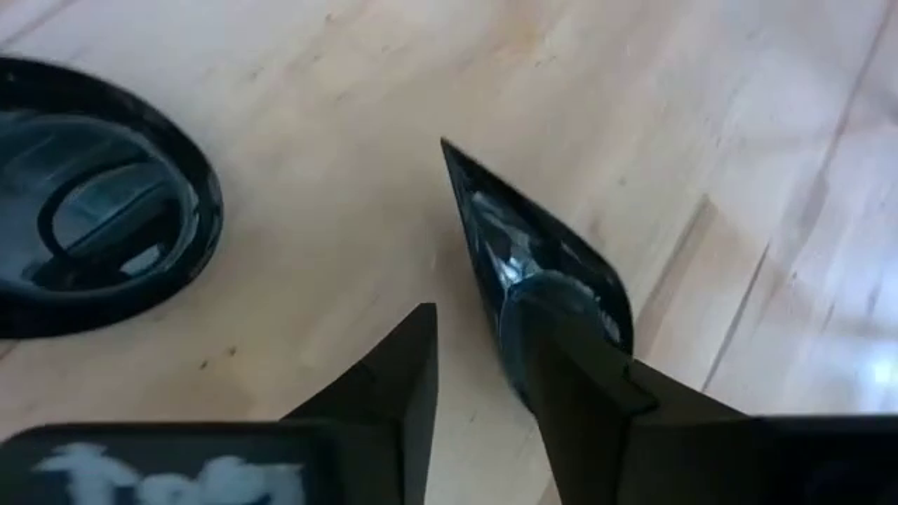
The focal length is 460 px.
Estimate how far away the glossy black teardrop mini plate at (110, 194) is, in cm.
9.0
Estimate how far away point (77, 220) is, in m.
0.09
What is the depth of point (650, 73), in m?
0.17
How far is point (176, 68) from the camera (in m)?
0.10
